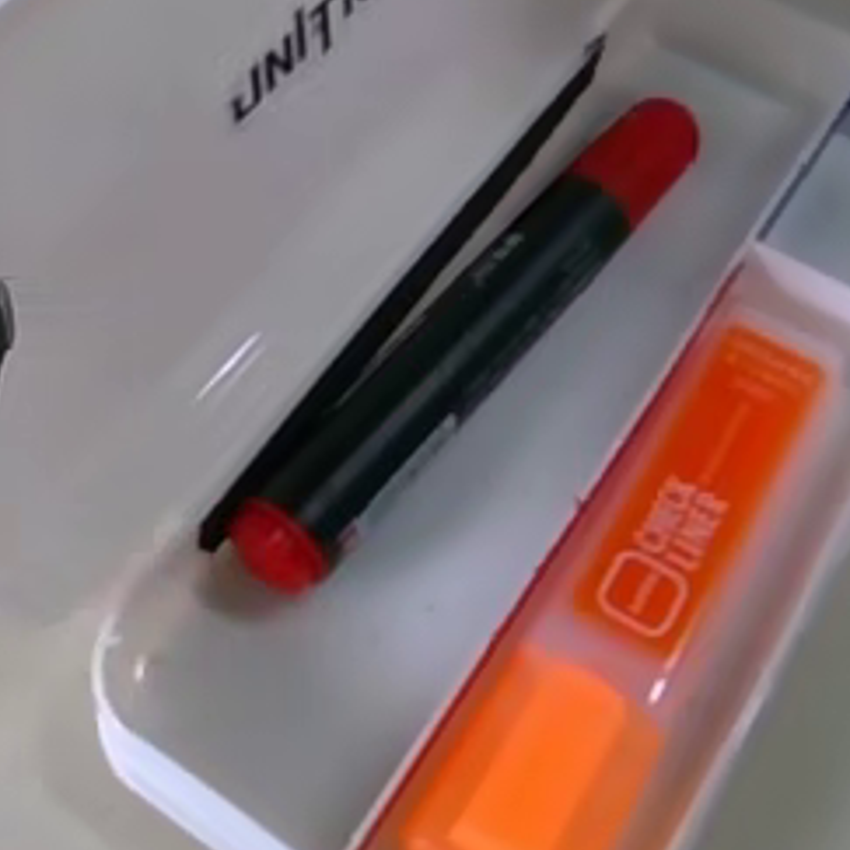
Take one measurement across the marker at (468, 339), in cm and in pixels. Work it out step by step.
Actual size: about 1.7 cm
Endpoints: (434, 306), (504, 374)
Size in the image = sqrt((504 - 434)^2 + (374 - 306)^2) = 98 px
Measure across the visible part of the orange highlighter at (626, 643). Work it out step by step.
Actual size: about 3.7 cm
Endpoints: (533, 584), (734, 712)
Size in the image = sqrt((734 - 533)^2 + (712 - 584)^2) = 238 px
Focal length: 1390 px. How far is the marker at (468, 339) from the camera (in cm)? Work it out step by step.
Depth = focal length * actual size / size in the image = 1390 * 1.7 / 98 = 24.1 cm
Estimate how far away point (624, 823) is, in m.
0.195
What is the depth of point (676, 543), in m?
0.217
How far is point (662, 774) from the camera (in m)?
0.203
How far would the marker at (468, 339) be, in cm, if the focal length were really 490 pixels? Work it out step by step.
Depth = focal length * actual size / size in the image = 490 * 1.7 / 98 = 8.5 cm
